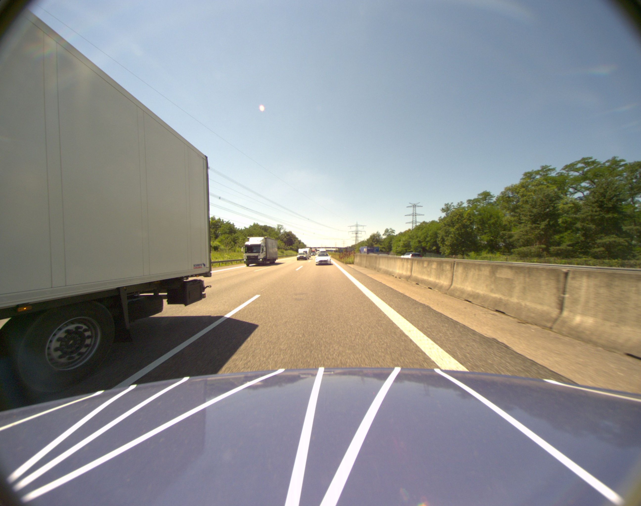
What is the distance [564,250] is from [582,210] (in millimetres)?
20215

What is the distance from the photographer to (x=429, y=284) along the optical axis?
9.06 metres

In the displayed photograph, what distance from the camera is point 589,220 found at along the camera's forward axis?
42.1 metres

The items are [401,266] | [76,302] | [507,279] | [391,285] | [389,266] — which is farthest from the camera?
[389,266]

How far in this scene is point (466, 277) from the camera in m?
6.90

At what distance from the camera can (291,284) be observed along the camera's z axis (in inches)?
465

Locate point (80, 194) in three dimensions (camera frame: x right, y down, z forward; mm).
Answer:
(-2929, -737, 2736)

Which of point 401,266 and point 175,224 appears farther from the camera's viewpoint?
point 401,266

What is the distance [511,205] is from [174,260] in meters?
81.1

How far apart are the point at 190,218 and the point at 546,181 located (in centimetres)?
8579

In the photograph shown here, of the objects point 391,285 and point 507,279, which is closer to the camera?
point 507,279

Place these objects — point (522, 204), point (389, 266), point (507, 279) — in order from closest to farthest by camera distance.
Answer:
point (507, 279)
point (389, 266)
point (522, 204)

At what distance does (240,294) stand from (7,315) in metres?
7.26

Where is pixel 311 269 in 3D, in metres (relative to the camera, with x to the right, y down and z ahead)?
(-0.98, 1.32, 21.31)

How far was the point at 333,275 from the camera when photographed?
15.4 m

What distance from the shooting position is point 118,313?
338cm

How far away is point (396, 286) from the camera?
10.2 m

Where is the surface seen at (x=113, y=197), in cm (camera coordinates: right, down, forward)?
(-292, -81, 316)

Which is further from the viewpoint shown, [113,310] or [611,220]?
[611,220]

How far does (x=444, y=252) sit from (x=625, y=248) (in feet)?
92.7

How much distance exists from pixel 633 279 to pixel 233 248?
5764 centimetres

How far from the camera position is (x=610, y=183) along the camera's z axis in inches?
1569

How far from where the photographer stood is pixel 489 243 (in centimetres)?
6676
